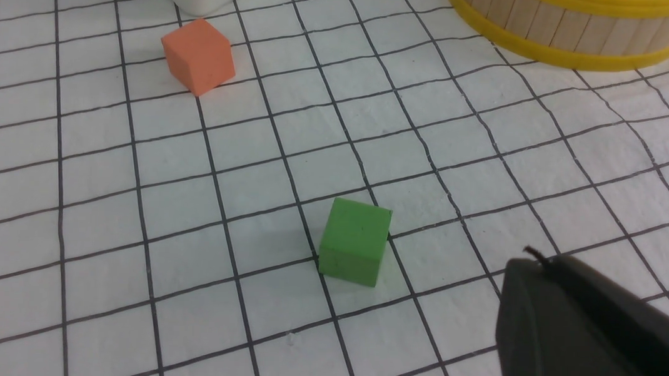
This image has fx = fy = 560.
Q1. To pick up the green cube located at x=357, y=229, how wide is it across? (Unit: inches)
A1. 1.4

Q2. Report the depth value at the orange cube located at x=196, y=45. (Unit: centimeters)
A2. 42.9

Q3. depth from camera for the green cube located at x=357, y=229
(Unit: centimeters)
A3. 33.2

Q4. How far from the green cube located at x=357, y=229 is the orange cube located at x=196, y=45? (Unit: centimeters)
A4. 19.8

